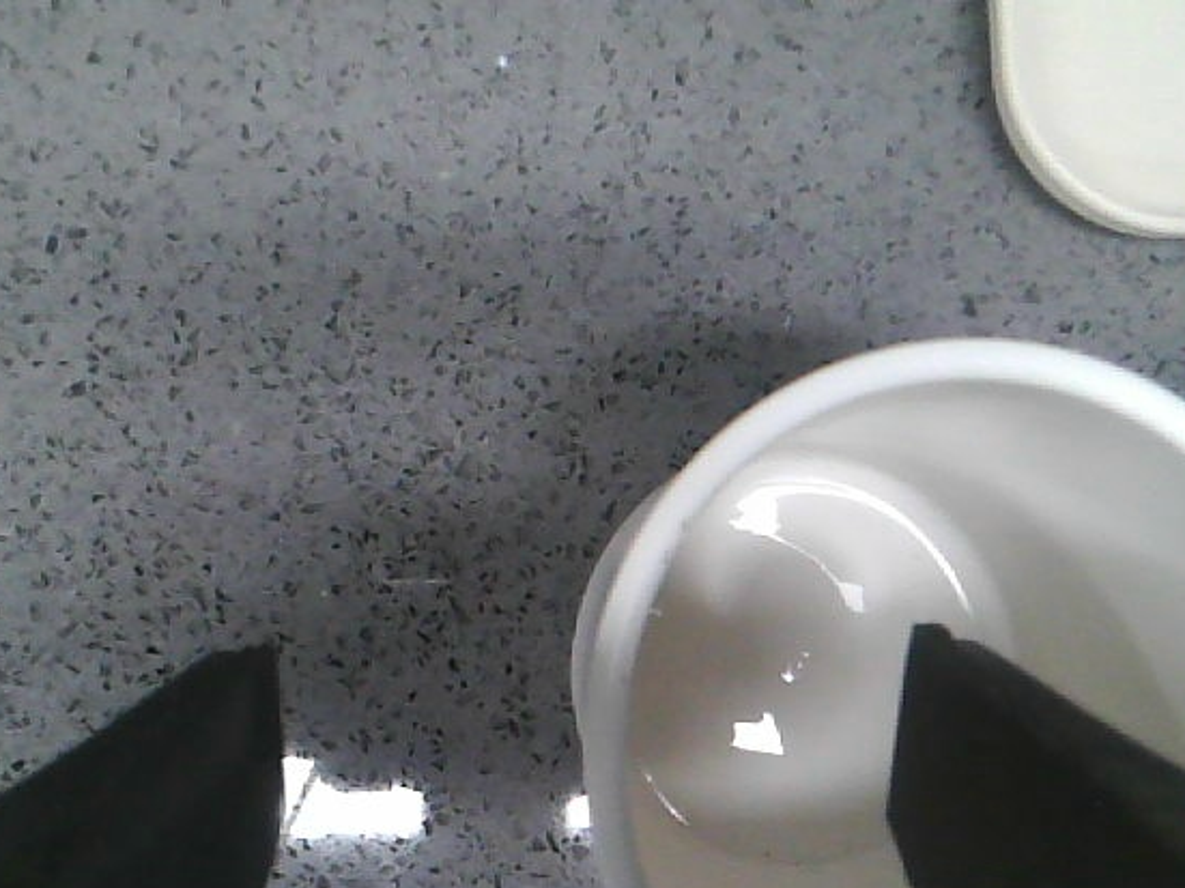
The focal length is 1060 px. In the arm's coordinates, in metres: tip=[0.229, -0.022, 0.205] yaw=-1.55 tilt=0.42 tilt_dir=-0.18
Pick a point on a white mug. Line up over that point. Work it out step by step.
White mug: at (805, 622)
Going straight down, the gripper lands at: (585, 769)
Error right in the picture ≈ 0.052 m
Error up in the picture ≈ 0.010 m
Picture right, in the arm's axes = (cos(yaw), sin(yaw)) = (cos(-1.55), sin(-1.55)) = (0.021, -1.000)
Picture up, in the arm's axes = (-sin(yaw), cos(yaw)) = (1.000, 0.021)
Move = error right * picture right + error up * picture up = 0.052 * (0.021, -1.000) + 0.010 * (1.000, 0.021) = (0.011, -0.052) m
Goal = tip + move = (0.229, -0.022) + (0.011, -0.052) = (0.240, -0.074) m
Distance to move = sqrt(0.011^2 + (-0.052)^2) = 0.053 m
Lined up to begin with (within 0.02 m)? 0.053 >= 0.02, so no
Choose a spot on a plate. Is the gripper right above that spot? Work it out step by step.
Plate: at (1149, 110)
Going straight down, the gripper lands at: (585, 769)
Error right in the picture ≈ 0.122 m
Error up in the picture ≈ 0.116 m
Picture right, in the arm's axes = (cos(yaw), sin(yaw)) = (cos(-1.55), sin(-1.55)) = (0.021, -1.000)
Picture up, in the arm's axes = (-sin(yaw), cos(yaw)) = (1.000, 0.021)
Move = error right * picture right + error up * picture up = 0.122 * (0.021, -1.000) + 0.116 * (1.000, 0.021) = (0.119, -0.120) m
Goal = tip + move = (0.229, -0.022) + (0.119, -0.120) = (0.348, -0.142) m
Distance to move = sqrt(0.119^2 + (-0.120)^2) = 0.169 m
Lined up (within 0.02 m)? 0.169 >= 0.02, so no
